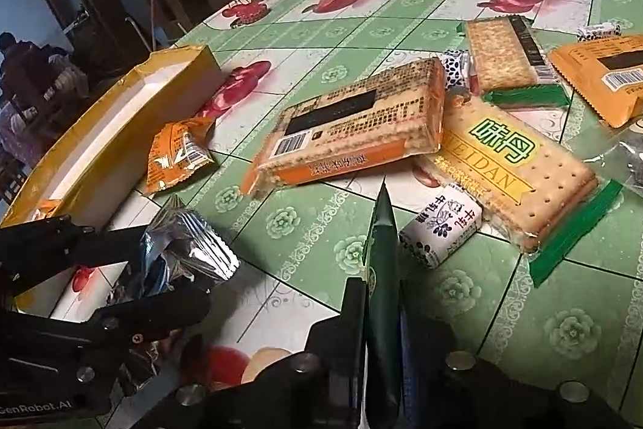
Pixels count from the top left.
Operator: Which vertical direction in the image is the small wrapped candy from the orange pack located at (636, 78)? Answer up or down.
Robot: down
Operator: Compared with the orange pack located at (636, 78), is the small wrapped candy on the right or the left in the picture?
Robot: left
Operator: Looking at the picture, would you say the silver bag located at (191, 249) is left or right of the small wrapped candy?
Robot: left
Operator: At a 1.2 centimeters opening, is the small wrapped candy too wide for the gripper fingers?
Robot: yes
